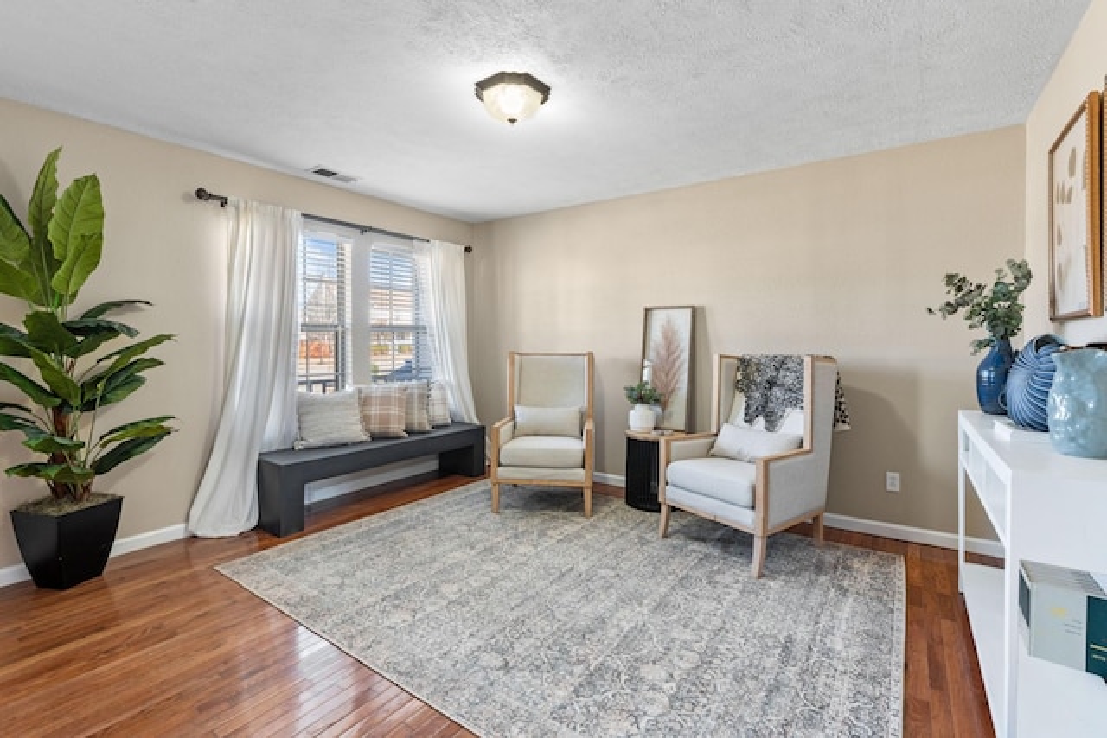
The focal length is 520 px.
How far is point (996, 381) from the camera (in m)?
2.11
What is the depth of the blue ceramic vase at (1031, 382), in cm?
166.2
